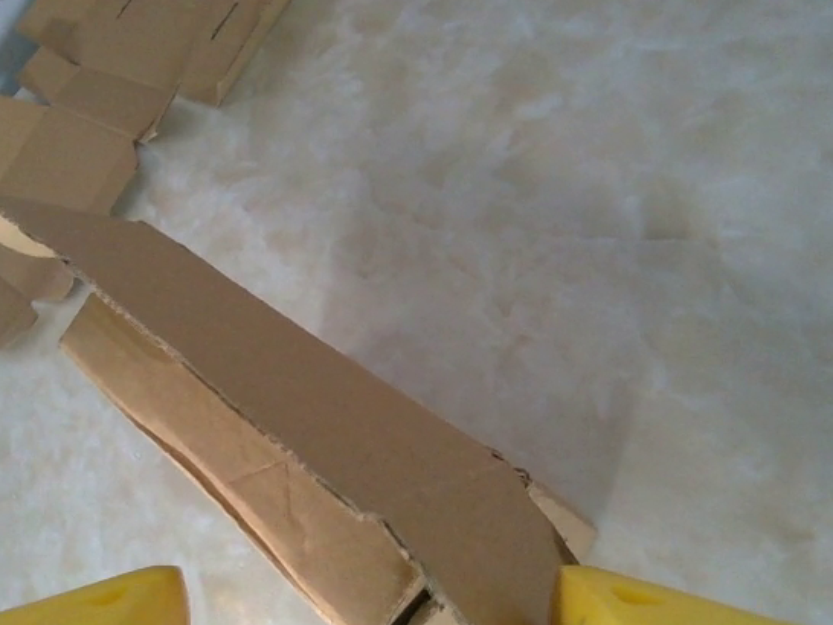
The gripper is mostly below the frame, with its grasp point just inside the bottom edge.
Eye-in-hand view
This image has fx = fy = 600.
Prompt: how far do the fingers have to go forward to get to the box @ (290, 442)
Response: Roughly 0.9 inches

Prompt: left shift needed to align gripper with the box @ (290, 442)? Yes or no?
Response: Yes

